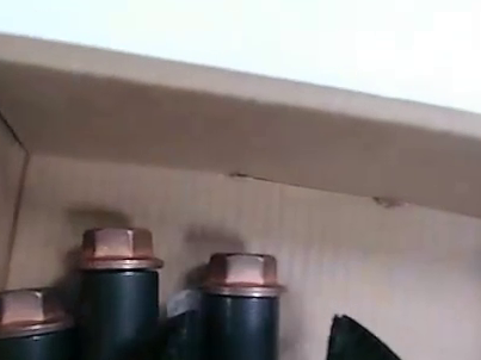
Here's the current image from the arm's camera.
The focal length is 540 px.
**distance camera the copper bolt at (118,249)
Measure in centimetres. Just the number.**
12.5

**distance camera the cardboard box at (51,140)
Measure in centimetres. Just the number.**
12.9

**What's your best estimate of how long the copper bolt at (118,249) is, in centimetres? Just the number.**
1.7

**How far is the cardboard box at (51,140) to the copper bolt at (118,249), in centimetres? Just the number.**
3.1

